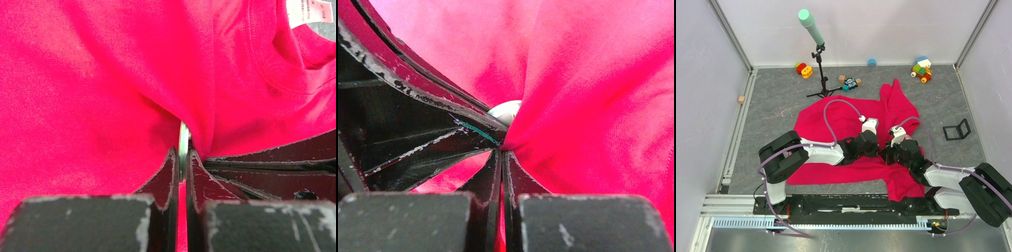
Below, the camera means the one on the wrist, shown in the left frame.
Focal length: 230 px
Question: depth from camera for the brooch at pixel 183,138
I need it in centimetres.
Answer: Approximately 14 cm

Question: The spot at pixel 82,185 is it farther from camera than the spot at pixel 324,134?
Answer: Yes

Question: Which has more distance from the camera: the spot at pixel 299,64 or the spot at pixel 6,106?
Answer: The spot at pixel 299,64

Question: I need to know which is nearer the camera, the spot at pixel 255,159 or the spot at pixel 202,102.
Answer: The spot at pixel 255,159

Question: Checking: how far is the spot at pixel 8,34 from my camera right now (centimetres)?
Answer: Approximately 13 cm

